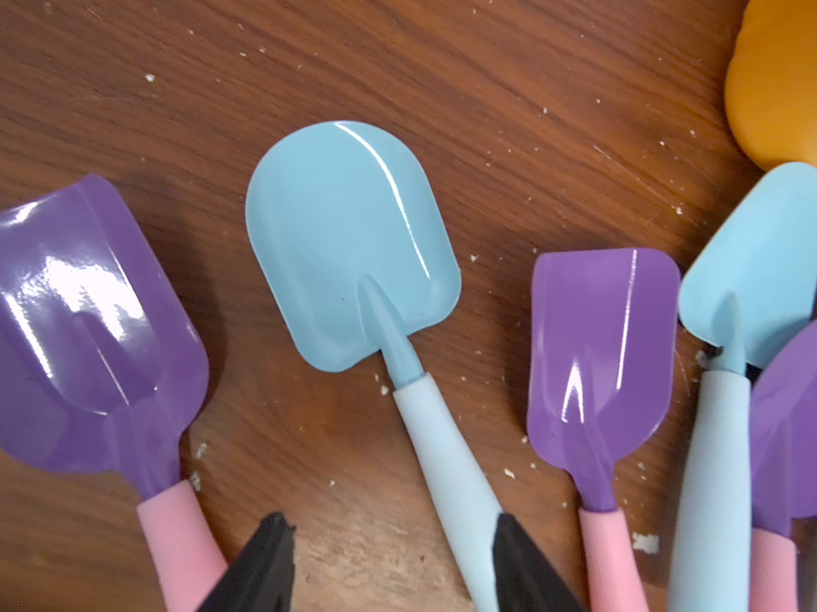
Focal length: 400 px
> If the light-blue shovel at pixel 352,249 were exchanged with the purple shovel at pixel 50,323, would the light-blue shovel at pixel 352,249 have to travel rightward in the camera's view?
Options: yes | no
no
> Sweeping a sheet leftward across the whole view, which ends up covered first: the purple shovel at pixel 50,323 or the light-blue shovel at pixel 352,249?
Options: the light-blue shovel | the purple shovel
the light-blue shovel
